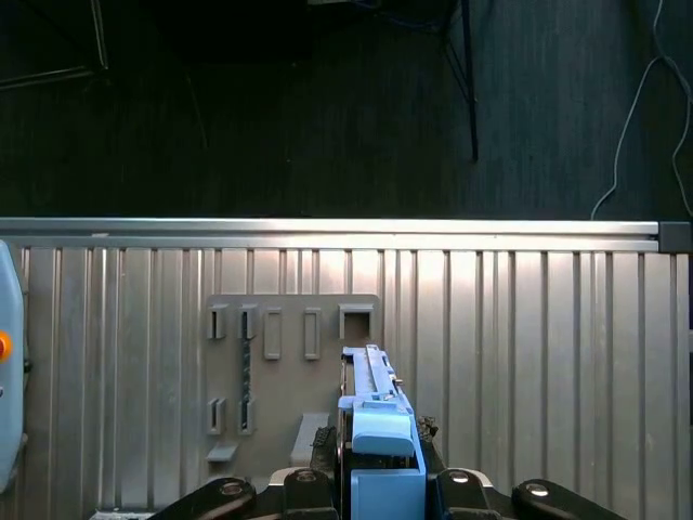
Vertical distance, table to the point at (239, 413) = 3 cm
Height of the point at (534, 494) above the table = 42 cm
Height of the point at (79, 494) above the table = 0 cm
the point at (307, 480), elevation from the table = 41 cm
